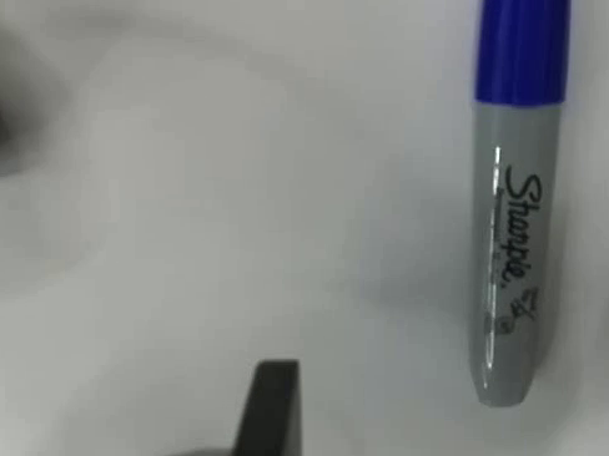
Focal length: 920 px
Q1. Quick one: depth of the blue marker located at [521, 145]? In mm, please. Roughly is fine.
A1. 217

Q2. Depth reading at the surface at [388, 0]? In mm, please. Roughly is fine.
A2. 224

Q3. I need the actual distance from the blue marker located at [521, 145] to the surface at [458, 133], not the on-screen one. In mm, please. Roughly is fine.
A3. 21

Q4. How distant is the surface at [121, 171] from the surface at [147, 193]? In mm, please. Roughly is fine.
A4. 9

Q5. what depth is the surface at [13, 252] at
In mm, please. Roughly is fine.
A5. 246

